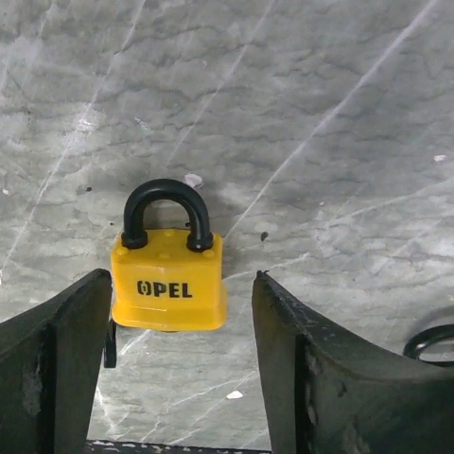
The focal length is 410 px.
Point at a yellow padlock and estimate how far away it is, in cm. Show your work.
Position in the image: (166, 259)
Opposite edges: (167, 179), (170, 330)
Size in the image = √((170 - 167)² + (330 - 179)²) = 151 px
True size ≈ 6.2 cm
Distance = focal length × true size / size in the image = 410 × 6.2 / 151 = 16.8 cm
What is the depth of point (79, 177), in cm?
16.2
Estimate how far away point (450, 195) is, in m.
0.171
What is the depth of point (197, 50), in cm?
13.4
